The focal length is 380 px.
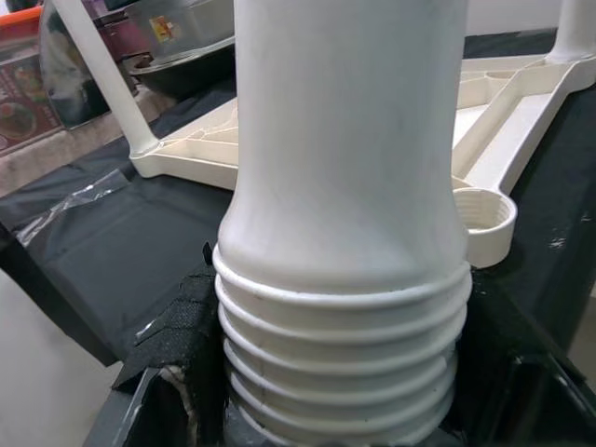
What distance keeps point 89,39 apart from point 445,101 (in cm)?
58.8

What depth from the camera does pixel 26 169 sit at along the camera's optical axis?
1012 mm

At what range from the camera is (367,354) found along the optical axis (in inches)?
2.25

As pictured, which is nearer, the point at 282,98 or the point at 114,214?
the point at 282,98

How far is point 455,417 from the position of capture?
0.070 m

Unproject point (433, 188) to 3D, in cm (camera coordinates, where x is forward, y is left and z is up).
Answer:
(6.0, -2.1, 0.5)

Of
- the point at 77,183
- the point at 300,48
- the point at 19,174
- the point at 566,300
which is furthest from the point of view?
the point at 19,174

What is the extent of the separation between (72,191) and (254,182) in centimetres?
69.7

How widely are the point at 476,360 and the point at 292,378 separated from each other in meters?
0.033

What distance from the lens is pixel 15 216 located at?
631mm

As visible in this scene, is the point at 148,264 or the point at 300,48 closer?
the point at 300,48

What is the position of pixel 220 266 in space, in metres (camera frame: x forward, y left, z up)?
(0.065, 0.014, -0.007)

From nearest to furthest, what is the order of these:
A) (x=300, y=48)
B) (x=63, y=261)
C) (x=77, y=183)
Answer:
(x=300, y=48)
(x=63, y=261)
(x=77, y=183)

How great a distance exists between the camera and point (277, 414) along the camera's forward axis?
0.063 m

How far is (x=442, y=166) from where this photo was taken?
61 mm

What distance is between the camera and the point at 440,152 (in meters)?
0.061

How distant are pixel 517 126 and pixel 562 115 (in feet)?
0.155

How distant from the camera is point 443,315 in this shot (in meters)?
0.060

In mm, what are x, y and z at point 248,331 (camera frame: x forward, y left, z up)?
(62, 9, -18)

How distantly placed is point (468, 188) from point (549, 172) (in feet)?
0.334

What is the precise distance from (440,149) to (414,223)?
0.013 meters

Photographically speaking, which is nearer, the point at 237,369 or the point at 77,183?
the point at 237,369

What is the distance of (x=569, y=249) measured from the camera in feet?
0.891
